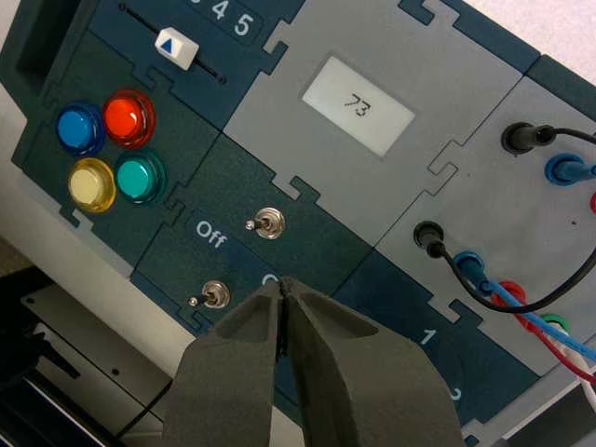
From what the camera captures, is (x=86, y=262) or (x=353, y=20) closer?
(x=353, y=20)

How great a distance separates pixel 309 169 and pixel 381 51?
2.52 inches

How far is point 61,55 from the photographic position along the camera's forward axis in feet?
0.712

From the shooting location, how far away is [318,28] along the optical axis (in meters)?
0.191

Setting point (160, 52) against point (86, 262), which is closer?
point (160, 52)

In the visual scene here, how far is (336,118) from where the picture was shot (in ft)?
0.646

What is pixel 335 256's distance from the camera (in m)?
0.208

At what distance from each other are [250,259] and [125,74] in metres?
0.125

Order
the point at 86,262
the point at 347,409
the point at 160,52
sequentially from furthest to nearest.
the point at 86,262
the point at 160,52
the point at 347,409

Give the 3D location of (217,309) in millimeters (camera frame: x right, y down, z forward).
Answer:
(-47, 50, 227)

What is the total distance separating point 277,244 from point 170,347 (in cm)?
18.9

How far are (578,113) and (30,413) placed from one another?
17.91 inches

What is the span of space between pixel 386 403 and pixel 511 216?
14.7 cm

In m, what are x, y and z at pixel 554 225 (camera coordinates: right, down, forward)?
(0.113, 0.001, 0.187)

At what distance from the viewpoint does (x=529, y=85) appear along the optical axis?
7.07 inches

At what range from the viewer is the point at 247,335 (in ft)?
0.293

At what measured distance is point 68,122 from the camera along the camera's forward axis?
21.4cm

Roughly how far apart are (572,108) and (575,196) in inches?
1.49

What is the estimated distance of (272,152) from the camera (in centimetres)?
20.5

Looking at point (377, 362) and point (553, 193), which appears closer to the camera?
point (377, 362)

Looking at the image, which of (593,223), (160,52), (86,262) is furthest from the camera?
(86,262)

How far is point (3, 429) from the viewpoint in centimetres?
31.3

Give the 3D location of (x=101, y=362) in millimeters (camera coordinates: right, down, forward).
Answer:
(-242, 172, 463)
